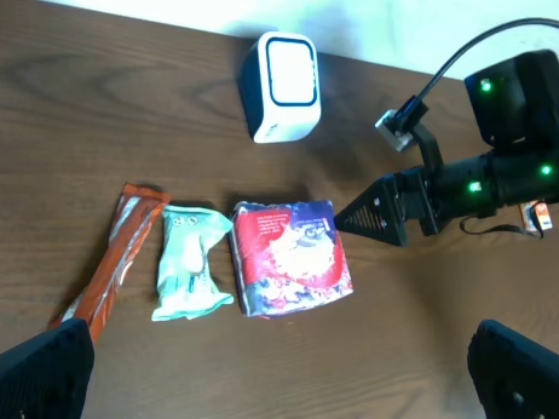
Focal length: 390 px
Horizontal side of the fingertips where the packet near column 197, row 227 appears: left
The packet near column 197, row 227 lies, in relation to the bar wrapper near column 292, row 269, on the left side of it in the image.
